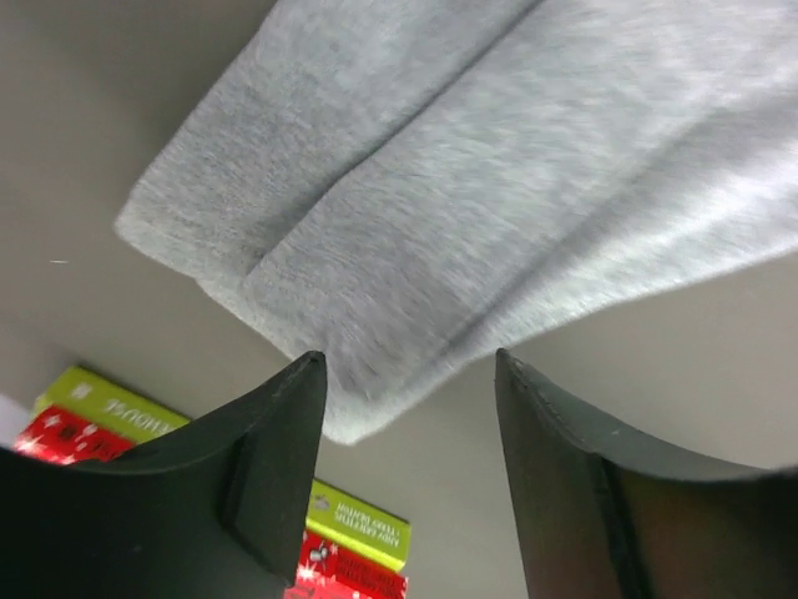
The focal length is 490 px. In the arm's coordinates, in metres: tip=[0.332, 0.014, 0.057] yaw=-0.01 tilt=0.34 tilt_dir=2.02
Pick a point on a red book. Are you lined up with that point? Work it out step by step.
Red book: at (331, 573)
Where the gripper would land: (426, 292)
Offset right in the image ~ -0.042 m
Offset up in the image ~ -0.144 m
Image right, in the arm's axes = (cos(yaw), sin(yaw)) = (cos(-0.01), sin(-0.01)) = (1.000, -0.010)
Image up, in the arm's axes = (-sin(yaw), cos(yaw)) = (0.010, 1.000)
Move = offset right * image right + offset up * image up = -0.042 * (1.000, -0.010) + (-0.144) * (0.010, 1.000) = (-0.043, -0.144) m
Goal = tip + move = (0.332, 0.014) + (-0.043, -0.144) = (0.289, -0.130) m
Length of the move = sqrt((-0.043)**2 + (-0.144)**2) = 0.150 m
Lined up (within 0.02 m)? 0.150 >= 0.02, so no
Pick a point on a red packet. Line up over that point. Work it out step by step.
Red packet: at (59, 437)
Where the gripper would land: (426, 292)
Offset right in the image ~ -0.151 m
Offset up in the image ~ -0.061 m
Image right, in the arm's axes = (cos(yaw), sin(yaw)) = (cos(-0.01), sin(-0.01)) = (1.000, -0.010)
Image up, in the arm's axes = (-sin(yaw), cos(yaw)) = (0.010, 1.000)
Move = offset right * image right + offset up * image up = -0.151 * (1.000, -0.010) + (-0.061) * (0.010, 1.000) = (-0.152, -0.059) m
Goal = tip + move = (0.332, 0.014) + (-0.152, -0.059) = (0.180, -0.045) m
Length of the move = sqrt((-0.152)**2 + (-0.059)**2) = 0.163 m
Lined up to begin with (within 0.02 m)? 0.163 >= 0.02, so no
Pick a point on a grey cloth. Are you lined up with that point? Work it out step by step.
Grey cloth: at (605, 162)
Where the gripper would land: (426, 292)
Offset right in the image ~ 0.054 m
Offset up in the image ~ 0.052 m
Image right, in the arm's axes = (cos(yaw), sin(yaw)) = (cos(-0.01), sin(-0.01)) = (1.000, -0.010)
Image up, in the arm's axes = (-sin(yaw), cos(yaw)) = (0.010, 1.000)
Move = offset right * image right + offset up * image up = 0.054 * (1.000, -0.010) + 0.052 * (0.010, 1.000) = (0.055, 0.051) m
Goal = tip + move = (0.332, 0.014) + (0.055, 0.051) = (0.387, 0.065) m
Length of the move = sqrt(0.055**2 + 0.051**2) = 0.075 m
Lined up (within 0.02 m)? 0.075 >= 0.02, so no
